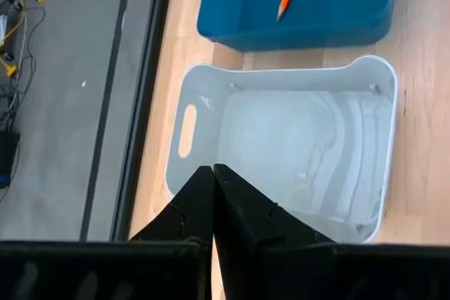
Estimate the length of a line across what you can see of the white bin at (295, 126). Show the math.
Physical span ≈ 20.2 cm
Opposite edges: (175, 121), (391, 154)
Span in the image = √((391 - 175)² + (154 - 121)²) = 219 px
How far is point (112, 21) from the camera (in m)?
2.045
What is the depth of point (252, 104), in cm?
36.6
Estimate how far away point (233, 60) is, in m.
0.398
